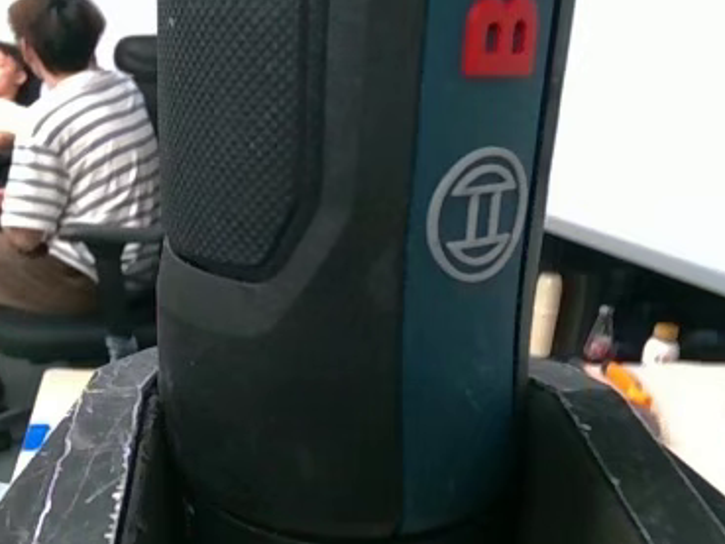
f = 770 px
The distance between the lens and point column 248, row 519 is 72 mm.
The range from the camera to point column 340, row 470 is 69 mm.
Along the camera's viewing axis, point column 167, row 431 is 77 mm out.
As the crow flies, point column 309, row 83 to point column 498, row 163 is 17 mm.
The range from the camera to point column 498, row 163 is 66 mm.
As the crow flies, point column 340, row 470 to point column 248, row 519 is 11 mm.
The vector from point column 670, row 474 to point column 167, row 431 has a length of 47 mm.
